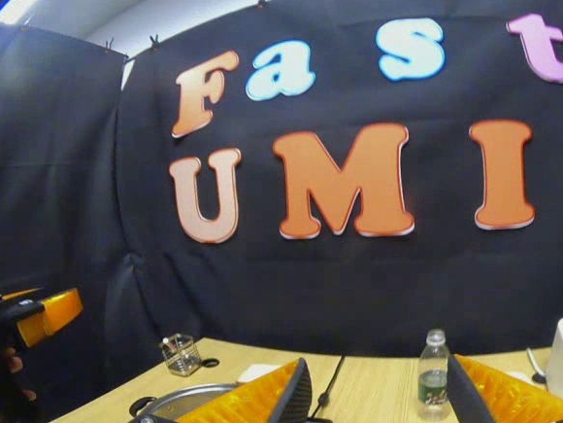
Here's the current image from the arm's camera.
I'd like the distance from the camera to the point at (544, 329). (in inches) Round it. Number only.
17
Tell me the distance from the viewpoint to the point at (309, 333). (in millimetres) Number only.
688
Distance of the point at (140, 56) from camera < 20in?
no
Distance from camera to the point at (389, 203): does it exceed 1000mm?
no
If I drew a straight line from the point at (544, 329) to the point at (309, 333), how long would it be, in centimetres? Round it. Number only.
53
